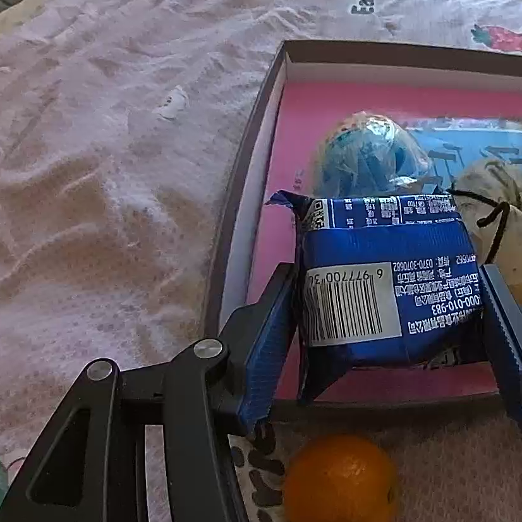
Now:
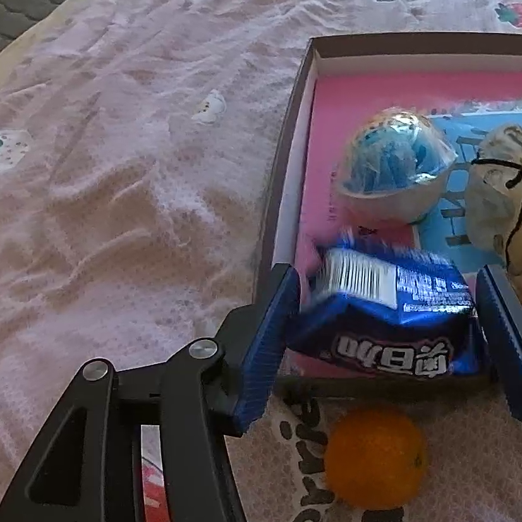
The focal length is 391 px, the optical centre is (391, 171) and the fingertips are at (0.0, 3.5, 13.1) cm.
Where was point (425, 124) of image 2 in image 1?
[402, 129]
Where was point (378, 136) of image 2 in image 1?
[352, 137]
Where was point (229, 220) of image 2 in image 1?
[182, 223]
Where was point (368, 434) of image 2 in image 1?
[333, 463]
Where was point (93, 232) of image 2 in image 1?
[39, 223]
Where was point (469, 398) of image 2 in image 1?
[443, 425]
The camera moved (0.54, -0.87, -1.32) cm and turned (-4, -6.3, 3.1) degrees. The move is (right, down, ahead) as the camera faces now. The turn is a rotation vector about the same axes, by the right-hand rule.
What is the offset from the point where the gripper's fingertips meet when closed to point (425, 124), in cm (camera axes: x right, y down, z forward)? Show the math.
Same point in image 1: (402, 129)
Lens distortion: small
Without the rotation = (402, 129) rotated by (4, 6.3, -3.1) degrees = (443, 99)
Shift in y = 99 - 124 = -25 px
Pixels from centre = 99 - 171 = -72 px
Depth = (focal length * move down - pixels from centre * move ahead) / shift = (391 * (-0.87) - (-72) * (-1.32)) / (-25) = (-340.17 - 95.04) / (-25) = -435.21 / (-25) = 17.4 cm
Right of the camera = (x - centre x) * depth / focal length = (425 - 391) * 17.4 / 391 = 1.5 cm
Down from the camera = (y - centre y) * depth / focal length = (124 - 171) * 17.4 / 391 = -2.1 cm
From the fingertips = (right, down, depth) - fingertips = (1.5, -2.1, 17.4) - (0.0, 3.5, 13.1) = (1.5, -5.6, 4.3) cm
Between the fingers? no
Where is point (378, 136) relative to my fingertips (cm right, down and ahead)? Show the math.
Same point in image 1: (352, 137)
Lens distortion: small
Without the rotation = (352, 137) rotated by (4, 6.3, -3.1) degrees = (392, 111)
Shift in y = 111 - 136 = -25 px
Pixels from centre = 111 - 171 = -60 px
Depth = (focal length * move down - pixels from centre * move ahead) / shift = (391 * (-0.87) - (-60) * (-1.32)) / (-25) = (-340.17 - 79.2) / (-25) = -419.37 / (-25) = 16.8 cm
Right of the camera = (x - centre x) * depth / focal length = (378 - 391) * 16.8 / 391 = -0.6 cm
Down from the camera = (y - centre y) * depth / focal length = (136 - 171) * 16.8 / 391 = -1.5 cm
From the fingertips = (right, down, depth) - fingertips = (-0.6, -1.5, 16.8) - (0.0, 3.5, 13.1) = (-0.6, -5.0, 3.7) cm
Between the fingers? no
